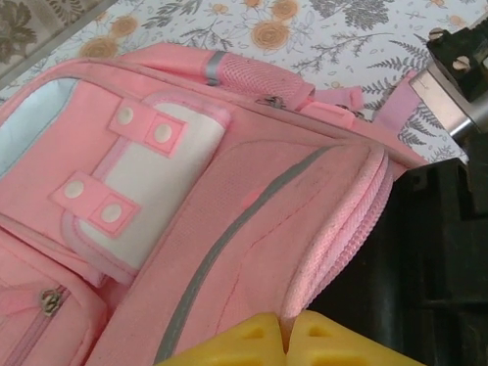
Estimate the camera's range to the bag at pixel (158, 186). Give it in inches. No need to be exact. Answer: 9 in
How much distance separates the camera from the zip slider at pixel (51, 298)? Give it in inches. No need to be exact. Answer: 9 in
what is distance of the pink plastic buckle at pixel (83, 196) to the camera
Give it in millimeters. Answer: 242 mm
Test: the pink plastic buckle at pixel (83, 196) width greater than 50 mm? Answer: no
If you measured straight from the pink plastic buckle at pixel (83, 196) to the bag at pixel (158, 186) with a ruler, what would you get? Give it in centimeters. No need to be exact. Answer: 5 cm
